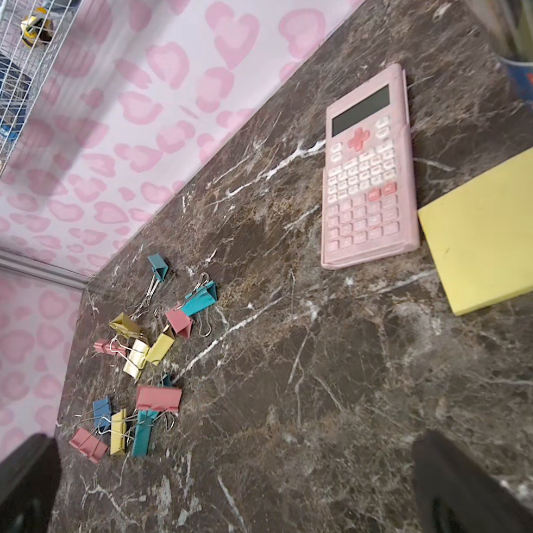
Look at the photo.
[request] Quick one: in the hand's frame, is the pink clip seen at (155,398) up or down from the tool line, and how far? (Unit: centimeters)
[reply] 25.4 centimeters down
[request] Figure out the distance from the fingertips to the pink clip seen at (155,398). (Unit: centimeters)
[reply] Approximately 36.6 centimeters
